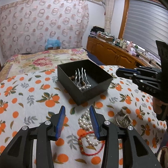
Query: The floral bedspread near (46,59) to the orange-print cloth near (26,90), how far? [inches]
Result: roughly 35.7 inches
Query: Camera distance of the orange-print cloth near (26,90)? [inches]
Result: I'd estimate 7.9 inches.
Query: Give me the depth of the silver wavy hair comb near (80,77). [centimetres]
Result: Looks like 26.6 centimetres.
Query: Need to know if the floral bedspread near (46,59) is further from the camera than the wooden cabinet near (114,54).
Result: No
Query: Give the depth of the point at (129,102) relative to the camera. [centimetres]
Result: Roughly 24.7 centimetres from the viewpoint.
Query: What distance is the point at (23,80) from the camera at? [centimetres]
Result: Maybe 22.7 centimetres.
